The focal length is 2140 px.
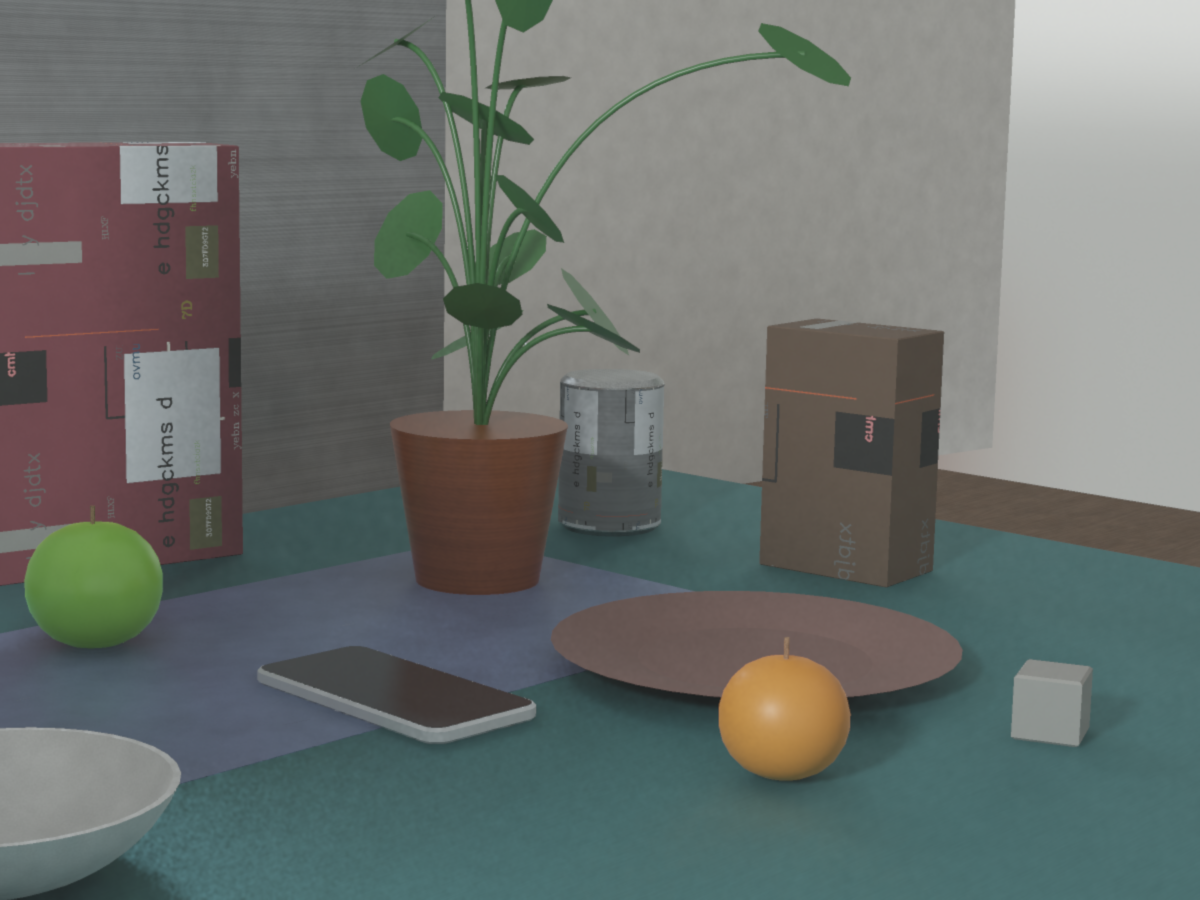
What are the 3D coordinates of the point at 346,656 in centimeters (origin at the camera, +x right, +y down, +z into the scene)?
(-13.7, 11.2, 116.0)

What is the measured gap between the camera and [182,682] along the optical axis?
1134mm

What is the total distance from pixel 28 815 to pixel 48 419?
470 millimetres

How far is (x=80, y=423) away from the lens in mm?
1349

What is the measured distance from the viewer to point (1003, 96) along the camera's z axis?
6.479 metres

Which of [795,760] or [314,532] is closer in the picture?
[795,760]

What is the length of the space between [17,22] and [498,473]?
564 mm

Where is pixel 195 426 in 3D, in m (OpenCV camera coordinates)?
(-0.264, -0.015, 1.397)

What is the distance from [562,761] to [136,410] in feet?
1.578

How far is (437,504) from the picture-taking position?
4.329 feet

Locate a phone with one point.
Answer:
[397, 694]

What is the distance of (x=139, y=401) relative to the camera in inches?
53.95

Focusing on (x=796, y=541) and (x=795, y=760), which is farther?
(x=796, y=541)

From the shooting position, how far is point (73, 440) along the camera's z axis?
53.06 inches

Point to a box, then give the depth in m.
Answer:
[851, 450], 1.377 m

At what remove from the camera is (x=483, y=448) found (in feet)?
4.271

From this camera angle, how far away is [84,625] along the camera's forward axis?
1.167 meters

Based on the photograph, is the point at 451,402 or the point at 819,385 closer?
the point at 819,385

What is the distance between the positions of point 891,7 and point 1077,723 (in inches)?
208.35
